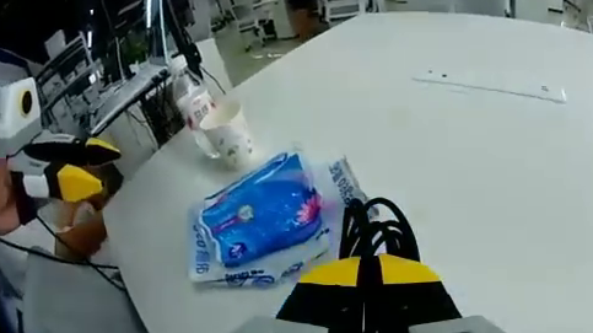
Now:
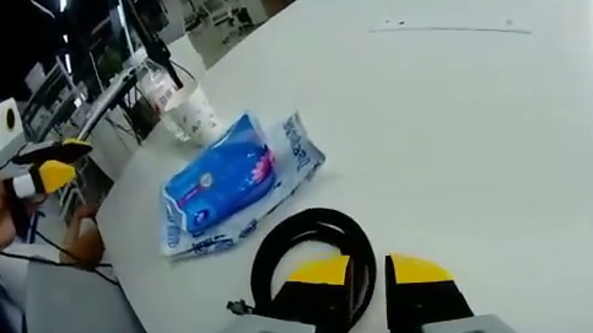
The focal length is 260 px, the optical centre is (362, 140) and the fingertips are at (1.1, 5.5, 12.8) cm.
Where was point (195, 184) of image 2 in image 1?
[233, 215]
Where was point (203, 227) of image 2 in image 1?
[240, 261]
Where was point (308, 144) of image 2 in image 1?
[362, 196]
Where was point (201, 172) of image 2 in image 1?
[241, 204]
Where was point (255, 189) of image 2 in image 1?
[301, 232]
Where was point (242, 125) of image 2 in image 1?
[290, 164]
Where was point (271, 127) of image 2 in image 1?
[317, 168]
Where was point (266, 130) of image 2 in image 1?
[313, 172]
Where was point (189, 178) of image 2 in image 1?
[227, 208]
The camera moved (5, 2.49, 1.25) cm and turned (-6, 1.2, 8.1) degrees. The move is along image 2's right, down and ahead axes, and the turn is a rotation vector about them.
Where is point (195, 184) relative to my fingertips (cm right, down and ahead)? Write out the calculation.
Same point in image 1: (233, 215)
Lens distortion: too large to triangulate
Estimated depth: about 23.9 cm
Right of the camera: about -18.2 cm
Down from the camera: about 4.9 cm
Offset = (right, down, depth) - fingertips = (-18.2, 4.9, 23.9) - (1.1, 5.5, 12.8) = (-19.3, -0.6, 11.1) cm
Between the fingers? no
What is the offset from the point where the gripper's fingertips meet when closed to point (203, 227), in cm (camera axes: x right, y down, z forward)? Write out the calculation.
Same point in image 1: (240, 261)
Lens distortion: too large to triangulate
Estimated depth: about 21.8 cm
Right of the camera: about -16.2 cm
Down from the camera: about 8.9 cm
Offset = (right, down, depth) - fingertips = (-16.2, 8.9, 21.8) - (1.1, 5.5, 12.8) = (-17.3, 3.4, 9.0) cm
Between the fingers? no
